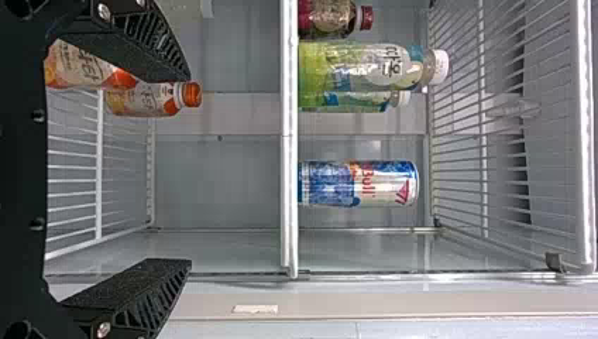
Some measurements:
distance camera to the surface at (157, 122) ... 61.7cm
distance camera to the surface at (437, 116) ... 61.1cm
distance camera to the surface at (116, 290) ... 12.3cm
